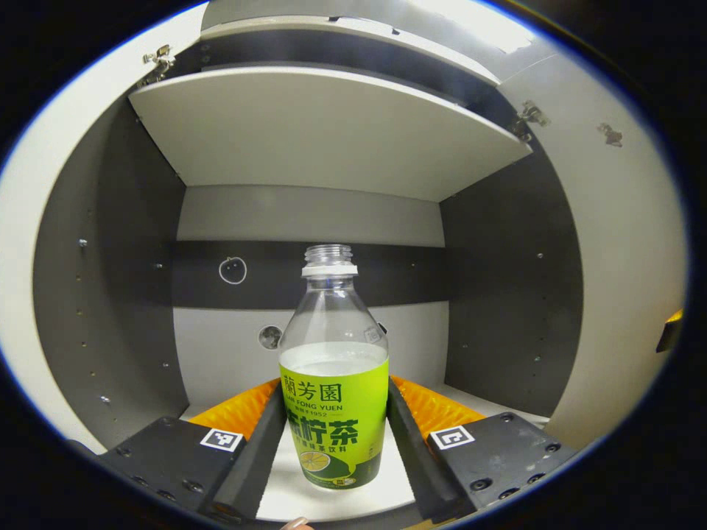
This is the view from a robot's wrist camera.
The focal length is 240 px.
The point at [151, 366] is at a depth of 18.5 cm.
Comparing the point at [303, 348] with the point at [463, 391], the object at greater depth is the point at [463, 391].
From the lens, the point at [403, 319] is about 40.9 cm away.
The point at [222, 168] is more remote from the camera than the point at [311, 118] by 7.6 cm.
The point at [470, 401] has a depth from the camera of 32.3 cm.
